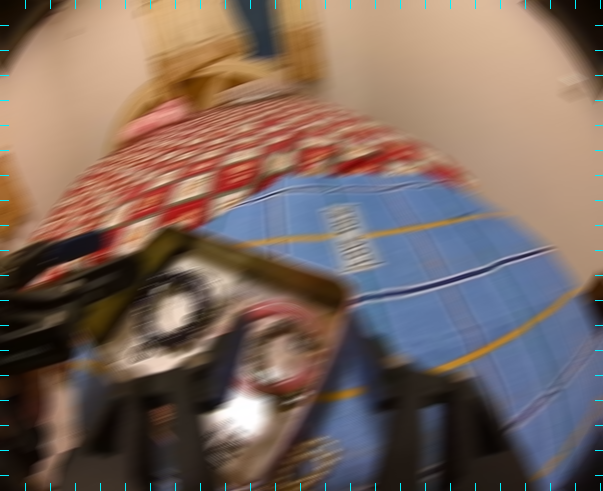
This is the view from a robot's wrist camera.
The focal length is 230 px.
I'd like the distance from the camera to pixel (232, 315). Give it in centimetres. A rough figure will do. Approximately 19cm
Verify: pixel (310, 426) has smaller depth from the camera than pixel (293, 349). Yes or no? Yes
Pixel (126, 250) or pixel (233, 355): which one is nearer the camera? Pixel (233, 355)
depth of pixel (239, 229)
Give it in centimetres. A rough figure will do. Approximately 27cm
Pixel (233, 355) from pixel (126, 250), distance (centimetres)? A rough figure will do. Approximately 35cm
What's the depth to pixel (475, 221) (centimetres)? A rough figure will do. Approximately 23cm
